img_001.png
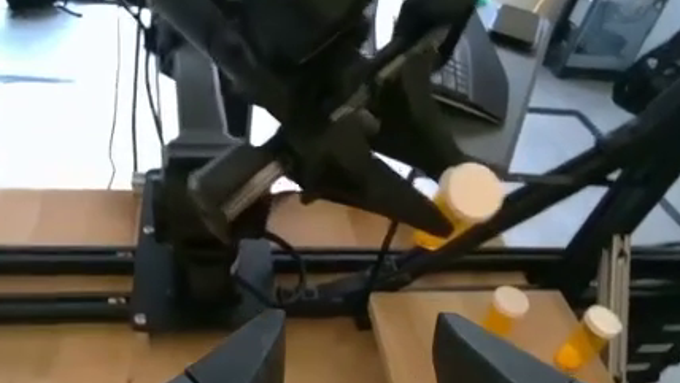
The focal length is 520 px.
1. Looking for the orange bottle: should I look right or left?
right
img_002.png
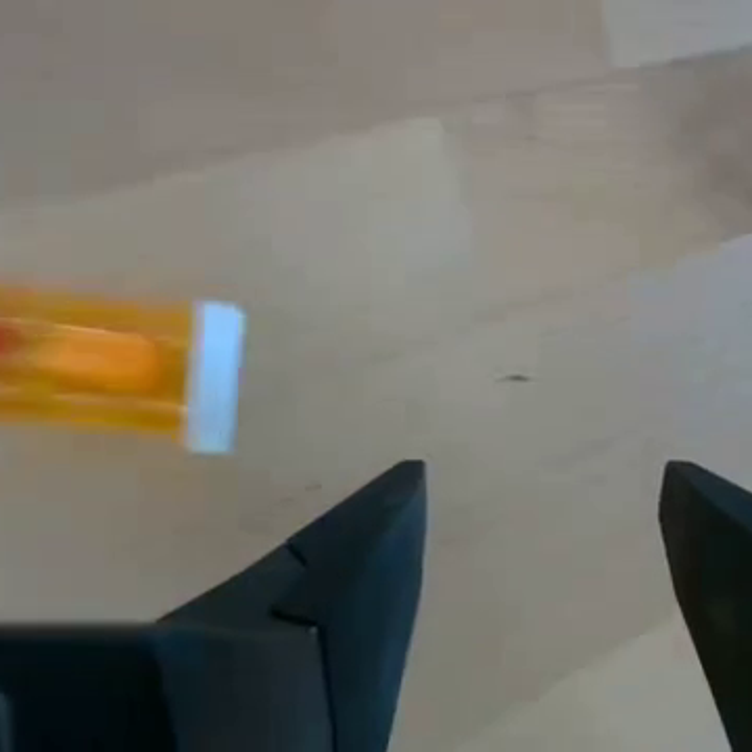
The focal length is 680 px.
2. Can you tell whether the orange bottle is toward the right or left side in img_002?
left
